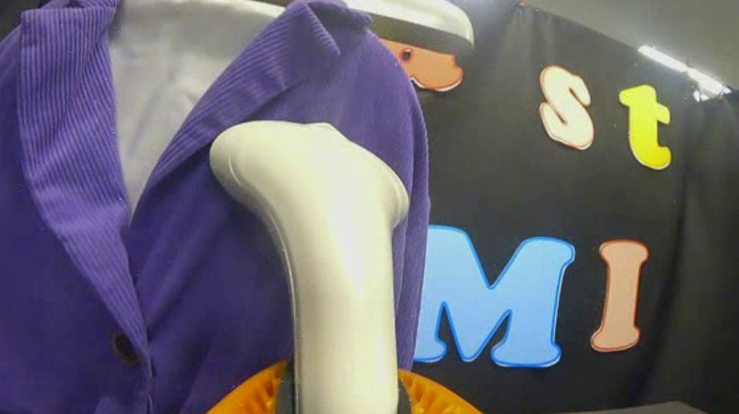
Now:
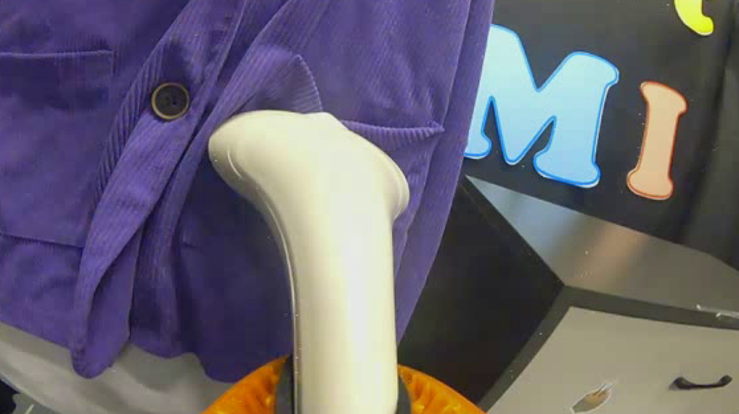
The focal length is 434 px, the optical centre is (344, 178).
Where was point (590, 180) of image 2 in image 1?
[550, 359]
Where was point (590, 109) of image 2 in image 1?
[546, 293]
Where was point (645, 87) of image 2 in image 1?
[604, 249]
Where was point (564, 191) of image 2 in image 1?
[524, 375]
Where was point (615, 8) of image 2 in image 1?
[567, 171]
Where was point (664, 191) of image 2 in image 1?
[630, 340]
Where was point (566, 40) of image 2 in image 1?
[517, 227]
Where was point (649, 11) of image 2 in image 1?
[603, 162]
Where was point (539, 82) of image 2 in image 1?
[492, 279]
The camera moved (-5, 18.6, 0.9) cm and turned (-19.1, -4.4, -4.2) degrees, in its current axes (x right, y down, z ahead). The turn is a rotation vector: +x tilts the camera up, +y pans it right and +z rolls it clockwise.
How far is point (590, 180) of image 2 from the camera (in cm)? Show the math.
Same point in image 1: (550, 359)
Lens distortion: too large to triangulate
Estimated depth ≈ 79.1 cm
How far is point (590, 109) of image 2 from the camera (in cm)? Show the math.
Same point in image 1: (546, 293)
Lens distortion: too large to triangulate
Estimated depth ≈ 77.9 cm
